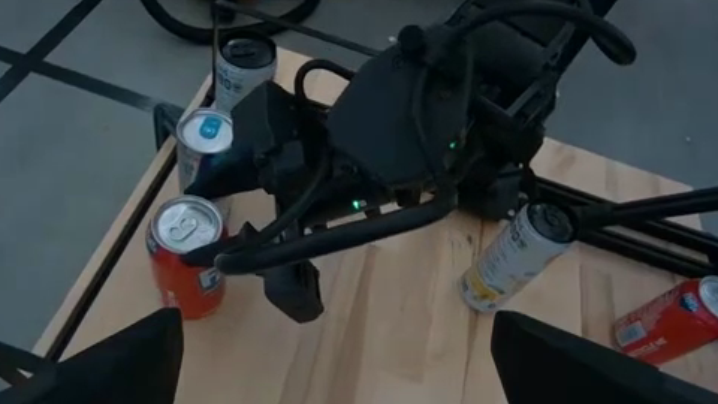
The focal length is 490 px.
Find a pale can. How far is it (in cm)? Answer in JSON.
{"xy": [537, 235], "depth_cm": 44.7}
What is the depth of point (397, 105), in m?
0.23
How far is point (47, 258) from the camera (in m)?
1.37
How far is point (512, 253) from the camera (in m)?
0.48
